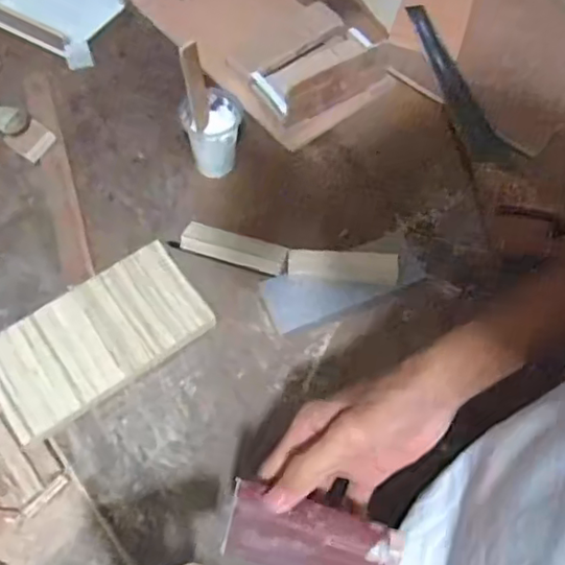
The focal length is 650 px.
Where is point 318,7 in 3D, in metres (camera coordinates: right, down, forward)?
(0.048, -0.368, 0.836)

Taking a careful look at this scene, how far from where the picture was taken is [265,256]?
2.284 ft

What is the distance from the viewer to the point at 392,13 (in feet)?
2.910

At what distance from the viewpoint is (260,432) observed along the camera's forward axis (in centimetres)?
63.8

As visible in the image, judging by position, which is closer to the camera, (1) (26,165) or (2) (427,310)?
(2) (427,310)

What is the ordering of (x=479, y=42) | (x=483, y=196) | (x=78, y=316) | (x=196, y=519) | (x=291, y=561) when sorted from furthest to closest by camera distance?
1. (x=479, y=42)
2. (x=483, y=196)
3. (x=78, y=316)
4. (x=196, y=519)
5. (x=291, y=561)

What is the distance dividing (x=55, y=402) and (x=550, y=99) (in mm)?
689

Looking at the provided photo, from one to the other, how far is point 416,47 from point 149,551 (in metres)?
0.674

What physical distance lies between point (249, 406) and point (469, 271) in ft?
0.908

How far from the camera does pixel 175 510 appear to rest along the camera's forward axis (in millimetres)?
600

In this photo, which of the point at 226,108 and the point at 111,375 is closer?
the point at 111,375

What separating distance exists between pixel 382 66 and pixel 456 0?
30.4 cm

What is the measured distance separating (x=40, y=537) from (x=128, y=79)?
0.539 m

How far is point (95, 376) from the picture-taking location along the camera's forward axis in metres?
0.642

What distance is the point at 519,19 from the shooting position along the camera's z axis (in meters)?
0.860

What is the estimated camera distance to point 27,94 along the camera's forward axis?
0.817m

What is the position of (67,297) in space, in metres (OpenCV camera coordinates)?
(-0.219, 0.014, 0.670)

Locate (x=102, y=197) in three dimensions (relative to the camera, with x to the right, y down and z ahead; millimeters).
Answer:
(-205, -97, 740)

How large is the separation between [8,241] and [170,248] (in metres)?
0.179

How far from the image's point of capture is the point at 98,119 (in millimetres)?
794

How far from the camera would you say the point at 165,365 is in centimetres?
66.3

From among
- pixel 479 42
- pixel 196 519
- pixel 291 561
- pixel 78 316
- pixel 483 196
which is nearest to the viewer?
pixel 291 561

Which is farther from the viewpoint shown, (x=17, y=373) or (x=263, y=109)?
(x=263, y=109)
